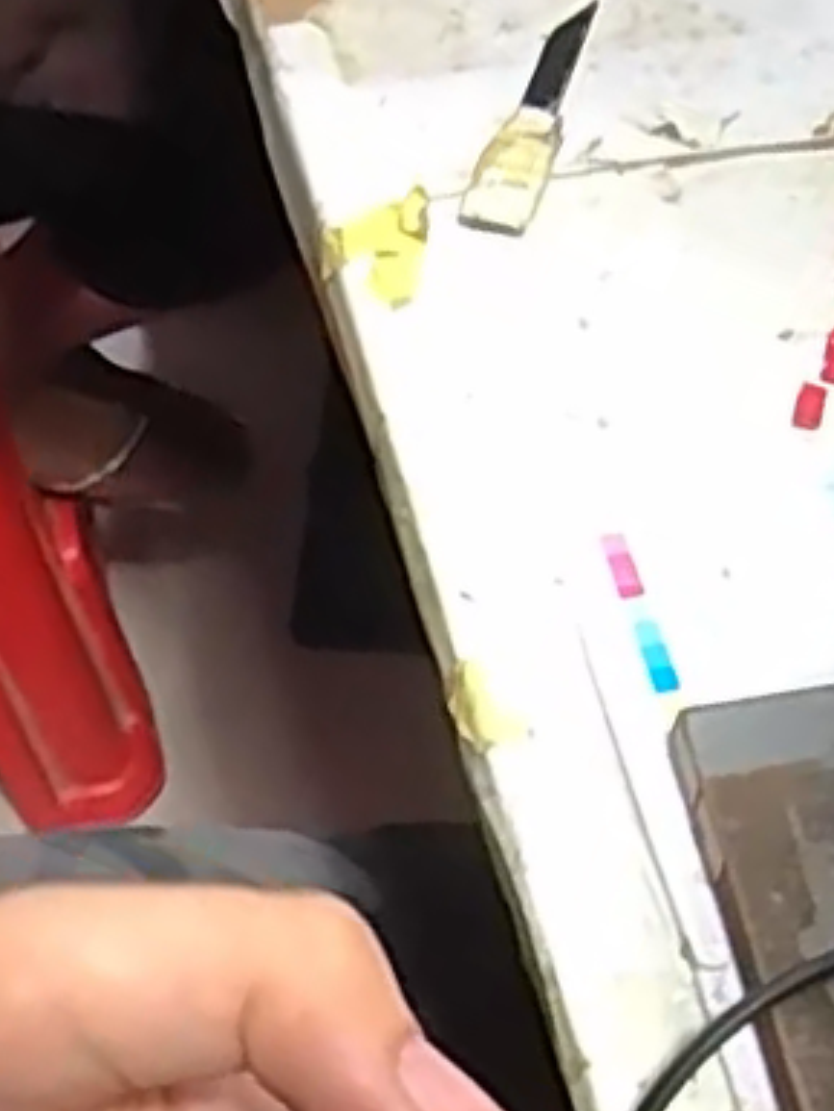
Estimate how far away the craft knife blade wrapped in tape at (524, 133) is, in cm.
35.2
